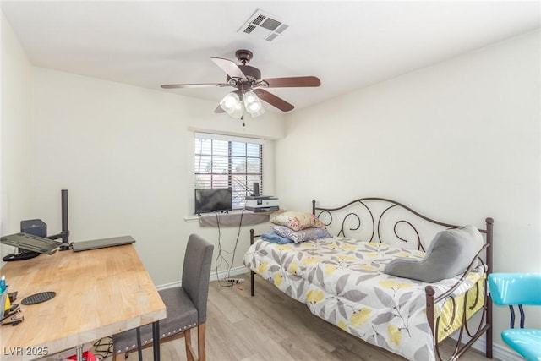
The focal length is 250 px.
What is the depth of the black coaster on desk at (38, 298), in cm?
101.1
